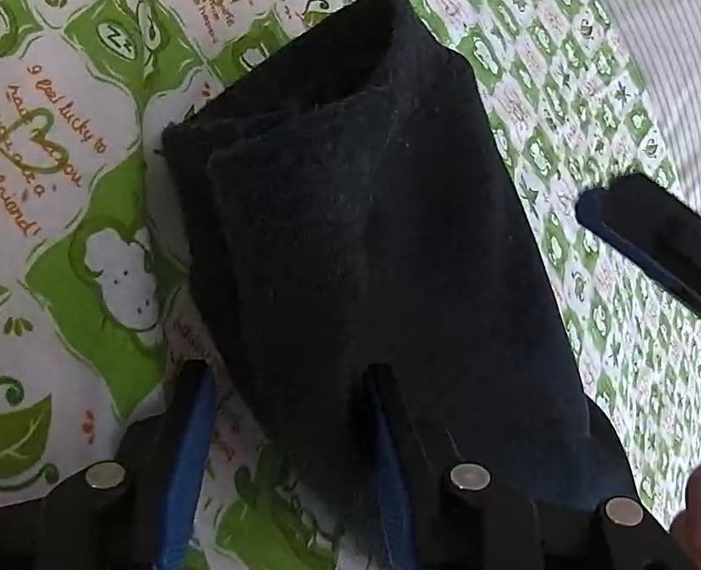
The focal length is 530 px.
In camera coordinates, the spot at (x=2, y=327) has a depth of 0.08 metres.
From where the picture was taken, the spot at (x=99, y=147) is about 0.11 metres away.
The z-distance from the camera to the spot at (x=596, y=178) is 0.43 metres.
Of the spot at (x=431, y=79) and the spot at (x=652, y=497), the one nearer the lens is the spot at (x=431, y=79).
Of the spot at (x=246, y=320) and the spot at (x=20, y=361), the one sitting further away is the spot at (x=246, y=320).
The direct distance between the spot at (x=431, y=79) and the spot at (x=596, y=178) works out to 0.35 metres.
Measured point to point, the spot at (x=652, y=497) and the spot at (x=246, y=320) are 0.49 metres apart.
